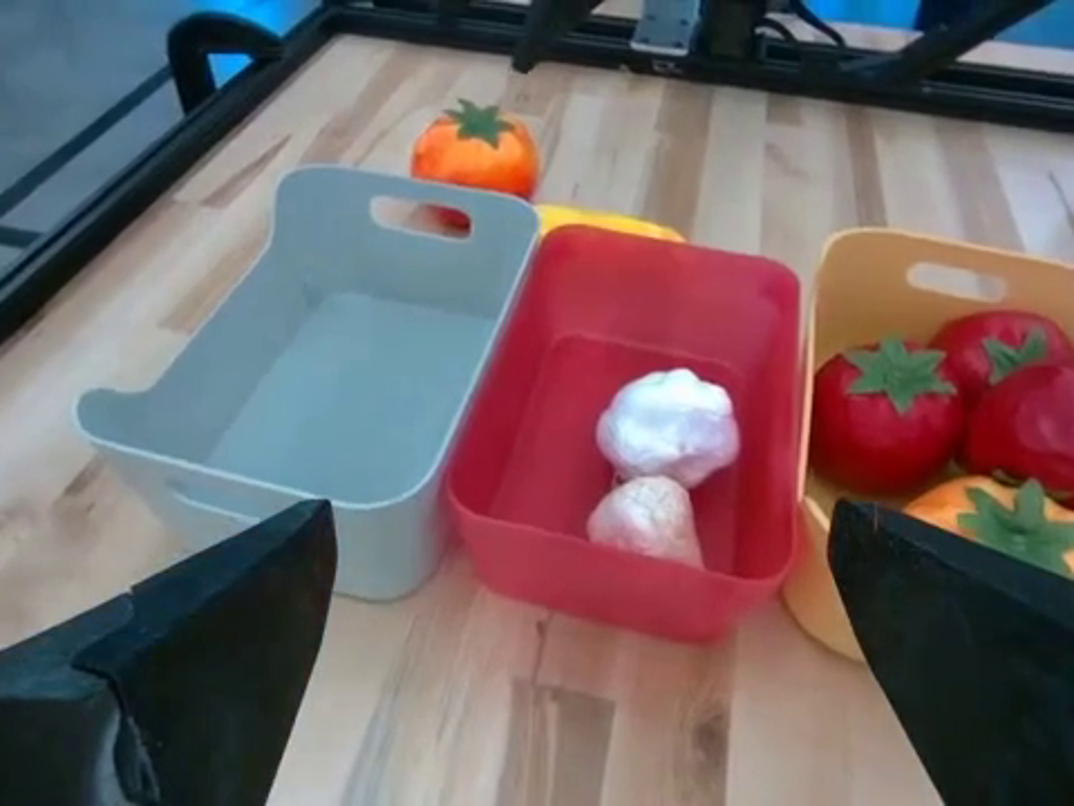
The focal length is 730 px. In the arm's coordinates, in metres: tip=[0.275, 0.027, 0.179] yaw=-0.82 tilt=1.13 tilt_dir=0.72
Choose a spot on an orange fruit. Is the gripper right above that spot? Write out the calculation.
Orange fruit: at (1014, 527)
Going straight down, the gripper lands: below the picture
Offset right in the picture ≈ 0.175 m
Offset up in the picture ≈ 0.090 m
Picture right, in the arm's axes = (cos(yaw), sin(yaw)) = (cos(-0.82), sin(-0.82)) = (0.682, -0.731)
Picture up, in the arm's axes = (-sin(yaw), cos(yaw)) = (0.731, 0.682)
Move = offset right * picture right + offset up * picture up = 0.175 * (0.682, -0.731) + 0.090 * (0.731, 0.682) = (0.185, -0.067) m
New position = tip + move = (0.275, 0.027) + (0.185, -0.067) = (0.460, -0.040) m
Distance to move = sqrt(0.185^2 + (-0.067)^2) = 0.197 m
Lined up (within 0.02 m)? 0.197 >= 0.02, so no
